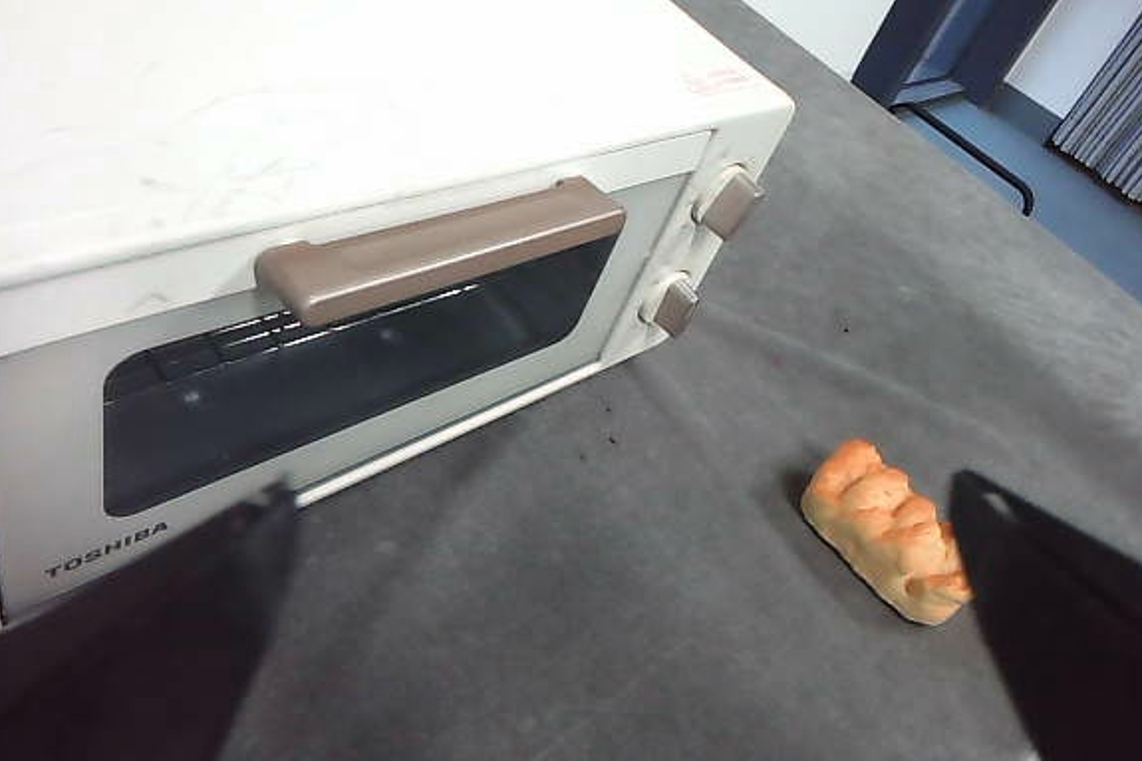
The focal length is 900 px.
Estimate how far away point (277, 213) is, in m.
0.263
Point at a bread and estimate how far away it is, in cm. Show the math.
Location: (884, 529)
Endpoints: (854, 572), (927, 499)
Apparent span = √((927 − 854)² + (572 − 499)²) = 103 px
Actual span ≈ 5.8 cm
Depth = focal length × actual span / apparent span = 900 × 5.8 / 103 = 50.7 cm
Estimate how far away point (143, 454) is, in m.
0.302
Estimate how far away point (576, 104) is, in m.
0.368
